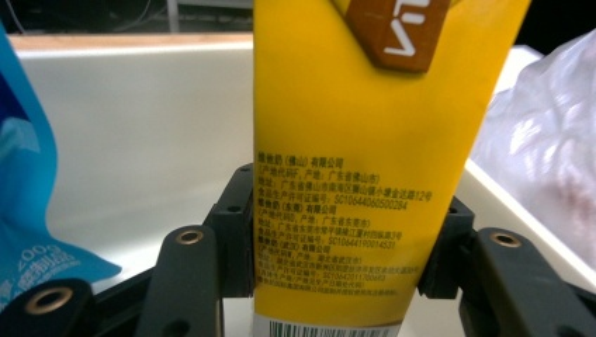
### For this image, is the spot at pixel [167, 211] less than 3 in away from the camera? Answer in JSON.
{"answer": false}

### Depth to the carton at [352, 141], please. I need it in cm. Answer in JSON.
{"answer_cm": 5.6}

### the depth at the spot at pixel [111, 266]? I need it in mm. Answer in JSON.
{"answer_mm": 119}

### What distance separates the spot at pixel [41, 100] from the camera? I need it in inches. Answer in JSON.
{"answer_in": 4.1}

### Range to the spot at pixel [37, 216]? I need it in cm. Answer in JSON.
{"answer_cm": 8.3}

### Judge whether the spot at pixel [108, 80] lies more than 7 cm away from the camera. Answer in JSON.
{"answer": true}

